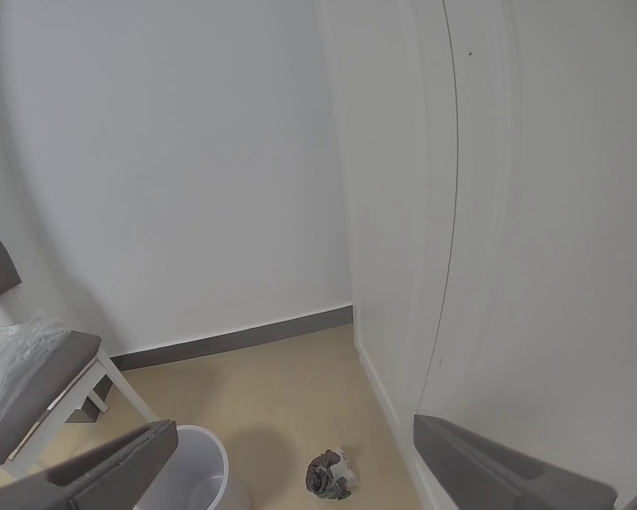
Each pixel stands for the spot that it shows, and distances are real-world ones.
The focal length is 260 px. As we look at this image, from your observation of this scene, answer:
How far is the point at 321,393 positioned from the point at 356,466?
0.878ft

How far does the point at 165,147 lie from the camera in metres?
0.663

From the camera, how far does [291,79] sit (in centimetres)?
67.7

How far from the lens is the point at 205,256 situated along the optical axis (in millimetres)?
816

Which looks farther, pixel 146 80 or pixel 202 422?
pixel 202 422

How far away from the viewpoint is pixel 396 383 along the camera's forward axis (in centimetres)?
50.0

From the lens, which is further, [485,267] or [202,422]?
[202,422]

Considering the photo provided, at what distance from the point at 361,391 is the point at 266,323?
44.5cm

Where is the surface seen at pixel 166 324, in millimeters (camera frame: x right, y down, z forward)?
(-592, 259, 871)

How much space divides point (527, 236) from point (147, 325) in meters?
1.112

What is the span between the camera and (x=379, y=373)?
1.991 ft

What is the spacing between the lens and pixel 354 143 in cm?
48.6

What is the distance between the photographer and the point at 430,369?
0.352 m

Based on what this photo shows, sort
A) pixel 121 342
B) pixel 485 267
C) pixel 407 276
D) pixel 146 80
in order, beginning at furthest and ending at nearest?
pixel 121 342, pixel 146 80, pixel 407 276, pixel 485 267

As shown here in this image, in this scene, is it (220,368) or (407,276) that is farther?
(220,368)

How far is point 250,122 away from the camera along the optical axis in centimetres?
69.9

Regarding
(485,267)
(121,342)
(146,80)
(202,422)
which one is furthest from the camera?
(121,342)

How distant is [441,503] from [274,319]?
0.799 m

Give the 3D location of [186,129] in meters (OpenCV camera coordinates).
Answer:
(-0.370, -0.376, 0.662)

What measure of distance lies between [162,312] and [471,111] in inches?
40.43

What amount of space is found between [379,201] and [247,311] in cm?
68.8

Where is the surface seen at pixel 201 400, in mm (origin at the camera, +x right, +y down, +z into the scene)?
(-412, 505, 757)

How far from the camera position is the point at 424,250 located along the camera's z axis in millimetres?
331
